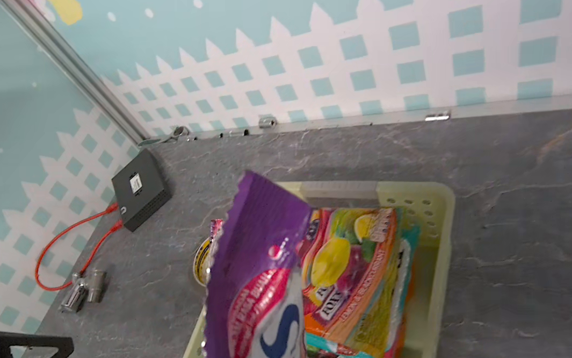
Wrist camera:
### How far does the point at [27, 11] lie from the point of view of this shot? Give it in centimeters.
62.6 cm.

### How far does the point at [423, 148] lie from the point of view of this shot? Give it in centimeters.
48.6 cm.

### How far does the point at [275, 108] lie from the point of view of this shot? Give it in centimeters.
64.5 cm.

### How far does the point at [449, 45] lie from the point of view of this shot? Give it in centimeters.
48.2 cm.

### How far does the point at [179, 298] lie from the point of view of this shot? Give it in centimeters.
49.2 cm.

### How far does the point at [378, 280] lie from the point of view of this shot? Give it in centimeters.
32.0 cm.

